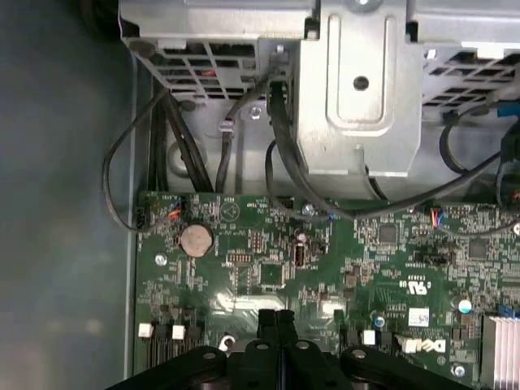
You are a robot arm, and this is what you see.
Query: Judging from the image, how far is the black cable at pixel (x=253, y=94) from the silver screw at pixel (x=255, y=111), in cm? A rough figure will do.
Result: 3 centimetres
